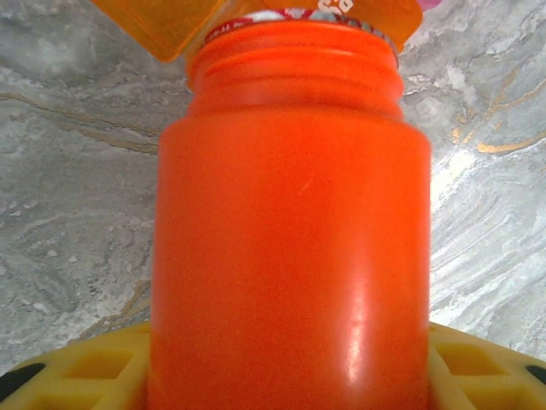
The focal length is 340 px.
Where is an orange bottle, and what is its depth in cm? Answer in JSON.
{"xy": [290, 257], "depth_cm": 5.3}
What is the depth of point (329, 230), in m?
0.053
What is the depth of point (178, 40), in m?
0.080
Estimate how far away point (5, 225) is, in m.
0.111
